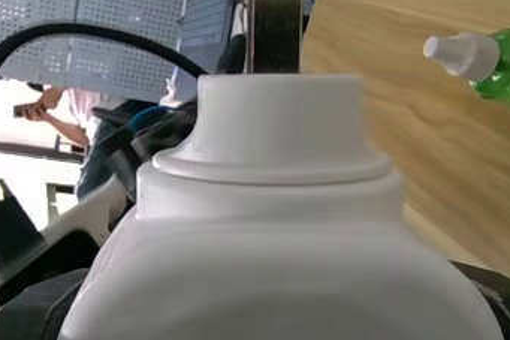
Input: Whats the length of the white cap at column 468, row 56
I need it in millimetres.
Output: 42
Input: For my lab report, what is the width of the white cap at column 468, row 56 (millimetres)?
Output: 25
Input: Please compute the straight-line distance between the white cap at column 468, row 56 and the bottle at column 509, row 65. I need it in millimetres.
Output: 27
